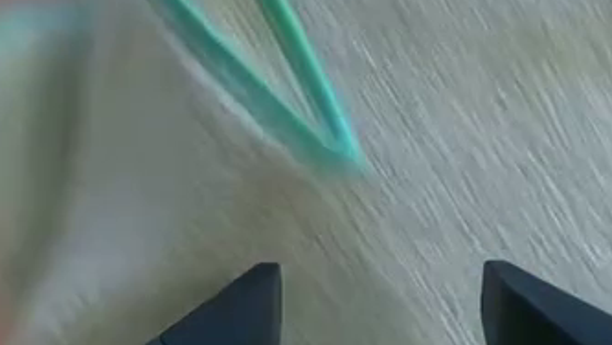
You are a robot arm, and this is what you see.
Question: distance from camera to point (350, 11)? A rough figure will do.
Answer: 16 cm

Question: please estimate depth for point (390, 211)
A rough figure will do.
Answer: 14 cm

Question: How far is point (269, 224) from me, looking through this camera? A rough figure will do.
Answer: 15 cm

